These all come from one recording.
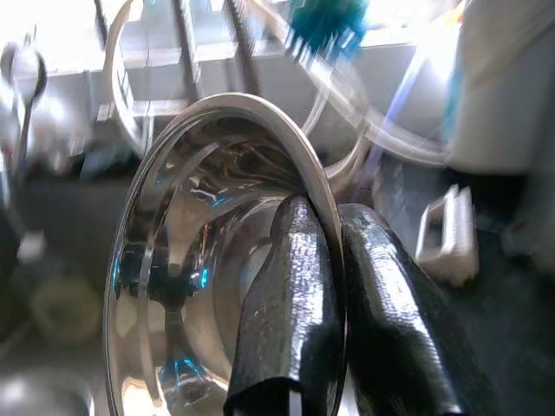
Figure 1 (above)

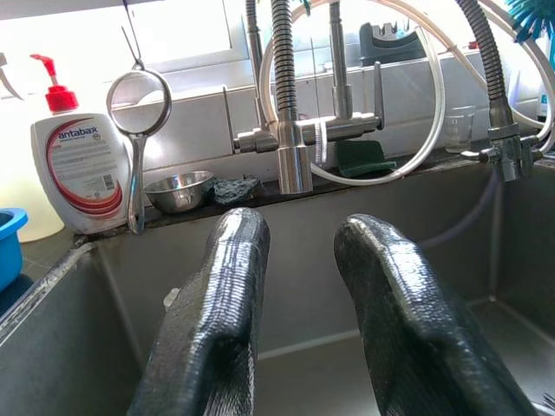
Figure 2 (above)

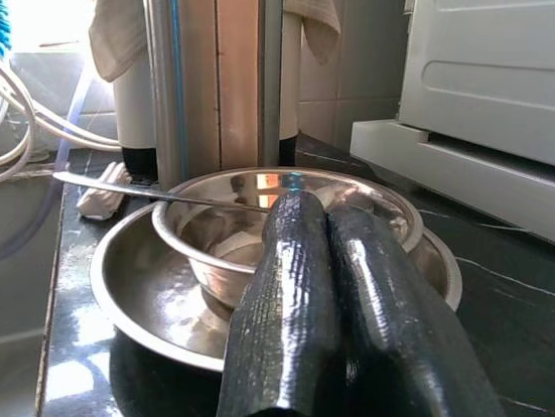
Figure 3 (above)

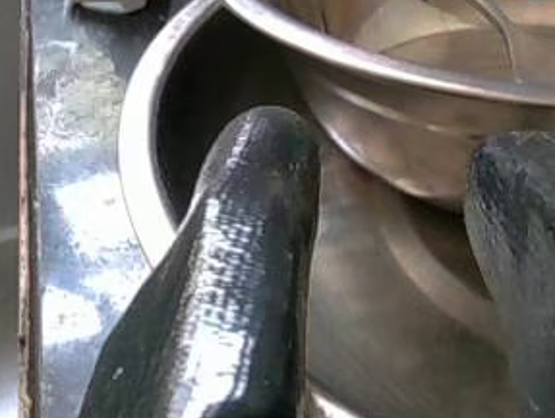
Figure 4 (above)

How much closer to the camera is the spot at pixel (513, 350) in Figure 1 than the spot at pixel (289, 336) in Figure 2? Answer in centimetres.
31.7 cm
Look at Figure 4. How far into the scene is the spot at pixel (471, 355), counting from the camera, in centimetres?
13.9 cm
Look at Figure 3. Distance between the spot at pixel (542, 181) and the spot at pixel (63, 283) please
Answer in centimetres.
39.8 cm
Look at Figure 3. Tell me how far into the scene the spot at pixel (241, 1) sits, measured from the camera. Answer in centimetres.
29.7 cm
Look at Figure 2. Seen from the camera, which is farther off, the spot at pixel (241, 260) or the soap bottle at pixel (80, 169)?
the soap bottle at pixel (80, 169)
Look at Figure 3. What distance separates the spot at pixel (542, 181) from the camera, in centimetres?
36.8 cm
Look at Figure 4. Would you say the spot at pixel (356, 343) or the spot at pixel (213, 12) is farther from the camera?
the spot at pixel (213, 12)
